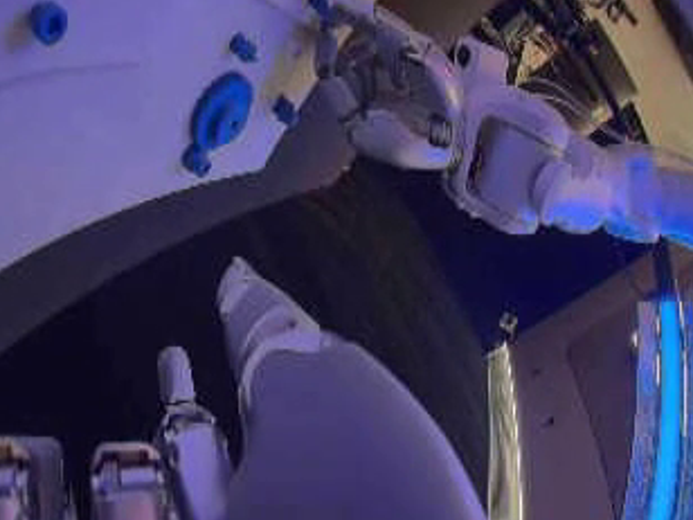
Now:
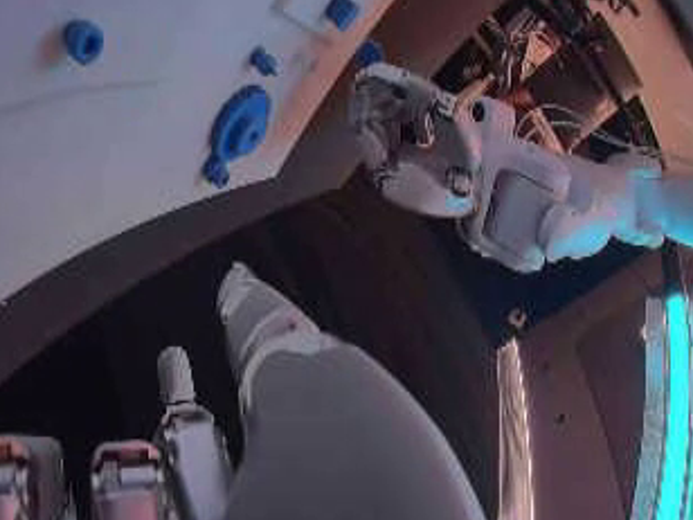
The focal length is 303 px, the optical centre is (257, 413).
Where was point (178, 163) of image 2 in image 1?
[158, 149]
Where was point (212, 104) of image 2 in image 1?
[191, 91]
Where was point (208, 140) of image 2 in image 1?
[187, 128]
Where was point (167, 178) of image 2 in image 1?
[146, 166]
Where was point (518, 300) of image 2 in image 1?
[508, 306]
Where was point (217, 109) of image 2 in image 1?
[196, 95]
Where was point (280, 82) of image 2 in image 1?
[261, 69]
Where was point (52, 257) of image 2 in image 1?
[28, 242]
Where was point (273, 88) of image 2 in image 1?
[254, 76]
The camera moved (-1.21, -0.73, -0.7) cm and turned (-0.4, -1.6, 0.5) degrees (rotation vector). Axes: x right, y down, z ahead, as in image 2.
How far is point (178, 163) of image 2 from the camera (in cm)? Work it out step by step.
Match in image 1: (158, 149)
Lens distortion: too large to triangulate
Depth by eye ≈ 20.8 cm
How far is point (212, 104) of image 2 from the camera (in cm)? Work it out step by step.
Match in image 1: (191, 91)
Lens distortion: too large to triangulate
Depth by eye ≈ 18.0 cm
